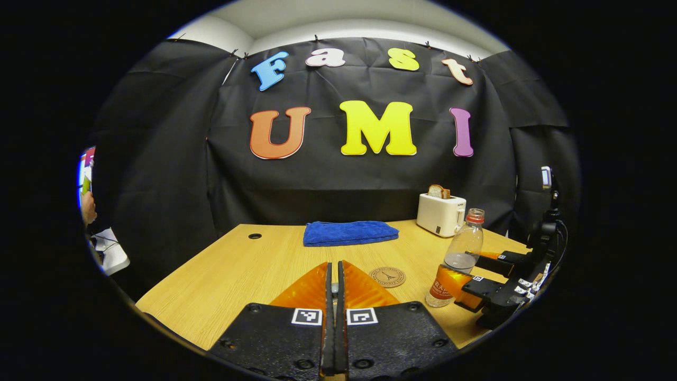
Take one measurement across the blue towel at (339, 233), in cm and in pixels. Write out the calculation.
Real span ≈ 33.5 cm
Endpoints: (304, 234), (398, 232)
Span in the image = sqrt((398 - 304)^2 + (234 - 232)^2) = 94 px
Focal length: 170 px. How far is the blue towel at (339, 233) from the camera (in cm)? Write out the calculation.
Distance from the camera = focal length * real span / span in the image = 170 * 33.5 / 94 = 60.6 cm
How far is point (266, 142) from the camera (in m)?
0.706
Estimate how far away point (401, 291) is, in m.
0.287
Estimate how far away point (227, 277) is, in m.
0.303
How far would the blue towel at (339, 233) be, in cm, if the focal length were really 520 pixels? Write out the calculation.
Distance from the camera = focal length * real span / span in the image = 520 * 33.5 / 94 = 185.3 cm
